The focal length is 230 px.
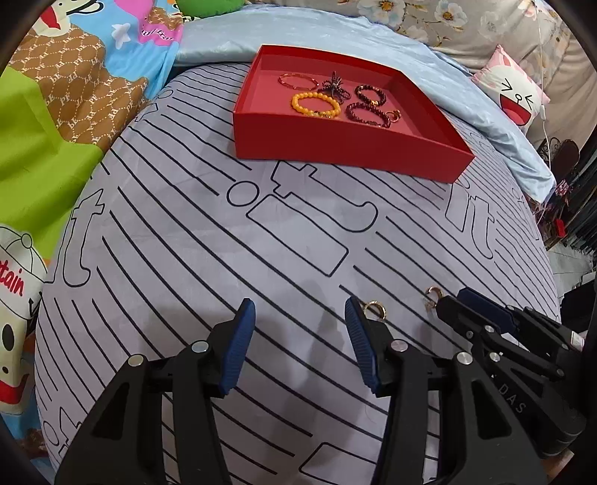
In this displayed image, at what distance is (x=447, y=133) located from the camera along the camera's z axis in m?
0.216

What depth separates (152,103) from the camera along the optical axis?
9.04 inches

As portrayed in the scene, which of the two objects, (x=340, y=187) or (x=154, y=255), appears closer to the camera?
(x=154, y=255)

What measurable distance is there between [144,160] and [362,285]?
22.5 cm

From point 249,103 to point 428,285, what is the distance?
0.257m

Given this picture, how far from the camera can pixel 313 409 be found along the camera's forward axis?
11.2 centimetres

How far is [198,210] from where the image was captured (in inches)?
6.36

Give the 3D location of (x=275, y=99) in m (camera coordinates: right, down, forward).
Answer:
(-0.029, -0.181, 0.249)

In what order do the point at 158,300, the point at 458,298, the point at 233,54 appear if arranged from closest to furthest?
the point at 158,300, the point at 458,298, the point at 233,54

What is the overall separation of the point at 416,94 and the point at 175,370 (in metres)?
0.403

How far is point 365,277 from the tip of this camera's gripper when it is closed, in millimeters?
56

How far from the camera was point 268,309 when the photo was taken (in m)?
0.138

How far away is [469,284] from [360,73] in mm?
358

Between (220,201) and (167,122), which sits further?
(167,122)

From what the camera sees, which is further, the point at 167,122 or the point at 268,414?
the point at 167,122

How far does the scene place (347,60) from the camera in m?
0.285

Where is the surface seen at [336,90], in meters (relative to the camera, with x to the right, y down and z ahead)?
(0.053, -0.212, 0.268)

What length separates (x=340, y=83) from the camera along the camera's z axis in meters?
0.273

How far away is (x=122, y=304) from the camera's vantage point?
4.71 inches

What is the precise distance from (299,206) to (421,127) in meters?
0.236

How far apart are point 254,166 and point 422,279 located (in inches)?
6.70

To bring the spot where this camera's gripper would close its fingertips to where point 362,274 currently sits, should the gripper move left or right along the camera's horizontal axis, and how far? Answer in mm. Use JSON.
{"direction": "right", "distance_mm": 45}

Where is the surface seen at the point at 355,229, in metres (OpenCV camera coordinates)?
(0.044, -0.010, 0.174)

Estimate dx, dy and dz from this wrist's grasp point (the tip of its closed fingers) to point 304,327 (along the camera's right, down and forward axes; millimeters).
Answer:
(4, 18, 6)

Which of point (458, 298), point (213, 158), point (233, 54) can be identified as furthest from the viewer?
point (233, 54)

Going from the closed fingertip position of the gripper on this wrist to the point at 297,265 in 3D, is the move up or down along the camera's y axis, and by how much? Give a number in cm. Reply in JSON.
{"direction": "up", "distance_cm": 1.9}

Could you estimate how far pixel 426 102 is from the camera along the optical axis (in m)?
0.243
